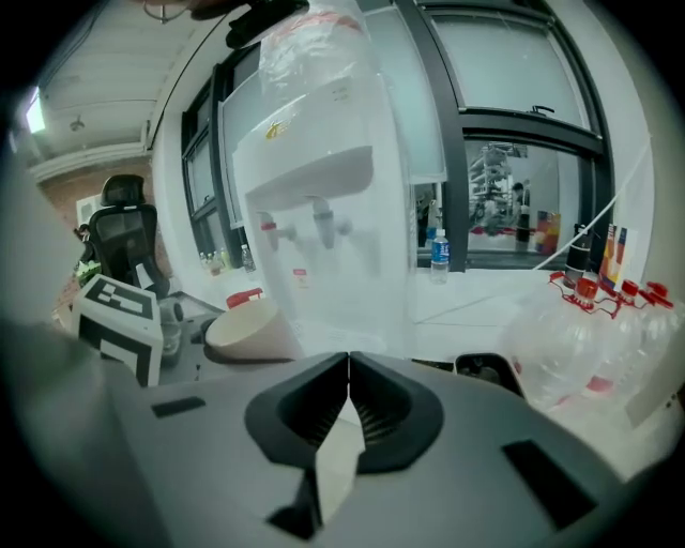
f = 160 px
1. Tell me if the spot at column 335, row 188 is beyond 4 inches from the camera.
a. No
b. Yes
b
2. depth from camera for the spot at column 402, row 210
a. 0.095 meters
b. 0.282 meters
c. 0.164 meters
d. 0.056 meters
c
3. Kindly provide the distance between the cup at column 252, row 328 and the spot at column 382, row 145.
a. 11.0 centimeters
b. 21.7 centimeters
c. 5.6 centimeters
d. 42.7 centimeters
b
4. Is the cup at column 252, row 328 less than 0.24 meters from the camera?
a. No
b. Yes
b
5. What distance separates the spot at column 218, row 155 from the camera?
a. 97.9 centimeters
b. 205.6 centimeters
a
